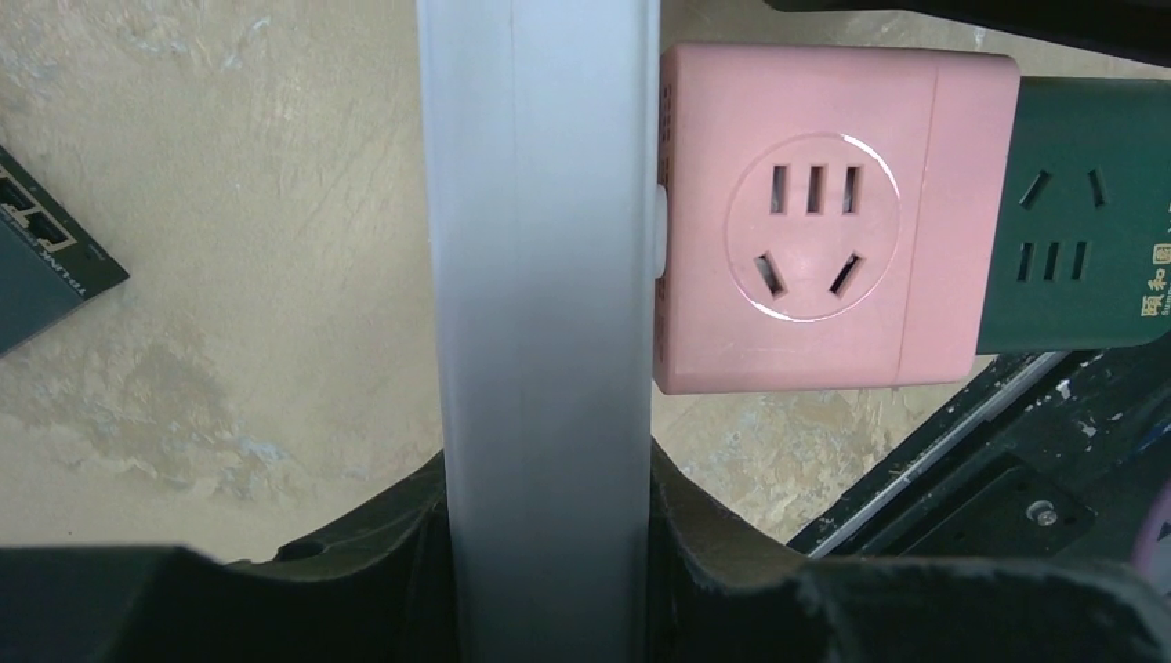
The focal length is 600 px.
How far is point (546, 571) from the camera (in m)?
0.087
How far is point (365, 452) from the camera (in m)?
0.288
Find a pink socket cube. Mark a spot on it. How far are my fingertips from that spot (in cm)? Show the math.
Where the fingertips would meet: pixel (562, 434), depth ≈ 14.8 cm
Pink socket cube: pixel (836, 145), depth ≈ 9.6 cm
Forward = object depth - fingertip depth = 9.6 - 14.8 = -5.2 cm
Right of the fingertips ≈ 4.7 cm
Down from the fingertips ≈ -5.5 cm
Distance = sqrt(forward^2 + right^2 + down^2) = sqrt((-5.2)^2 + 4.7^2 + (-5.5)^2) = 8.9 cm
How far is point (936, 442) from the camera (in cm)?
29.8
